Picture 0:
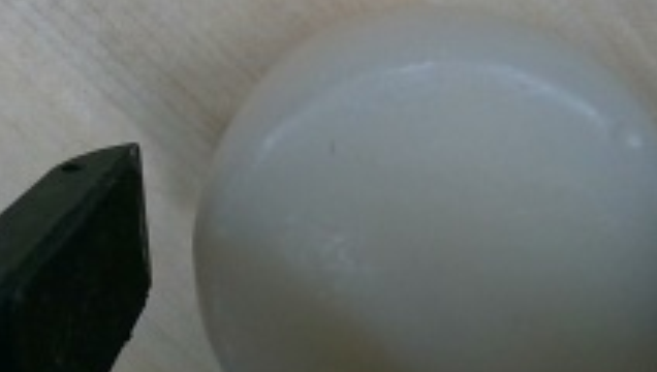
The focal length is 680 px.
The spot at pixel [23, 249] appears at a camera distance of 7 cm.
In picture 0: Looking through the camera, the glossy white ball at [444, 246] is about 7 cm away.
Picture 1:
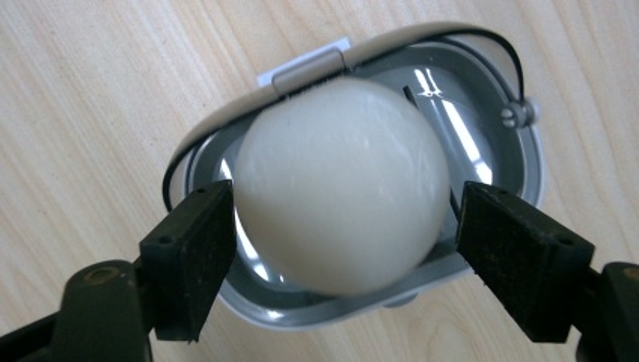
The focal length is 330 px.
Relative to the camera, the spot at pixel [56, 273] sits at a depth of 17 cm.
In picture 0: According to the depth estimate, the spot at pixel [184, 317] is 13 cm from the camera.
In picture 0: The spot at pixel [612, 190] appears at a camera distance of 7 cm.
